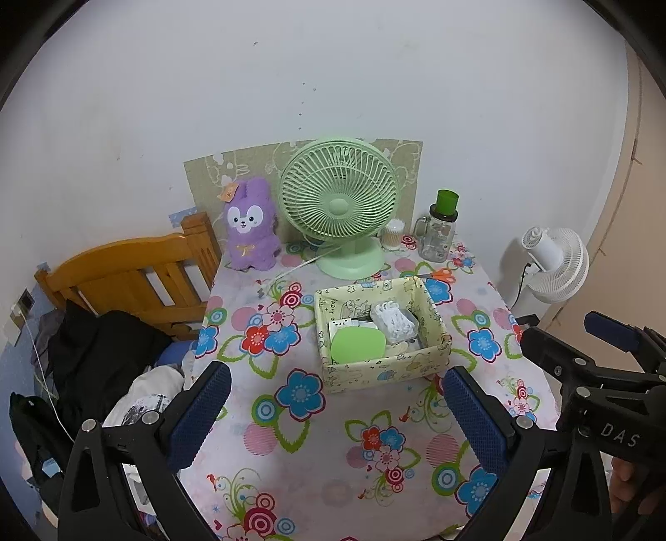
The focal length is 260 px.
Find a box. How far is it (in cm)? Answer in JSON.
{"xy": [345, 301], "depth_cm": 45.6}
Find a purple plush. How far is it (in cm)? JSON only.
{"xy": [253, 245], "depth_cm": 57.7}
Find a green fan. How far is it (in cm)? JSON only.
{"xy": [338, 187], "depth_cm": 38.9}
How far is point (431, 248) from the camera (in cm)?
61.2
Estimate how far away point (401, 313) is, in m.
0.446
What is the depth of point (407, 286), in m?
0.459
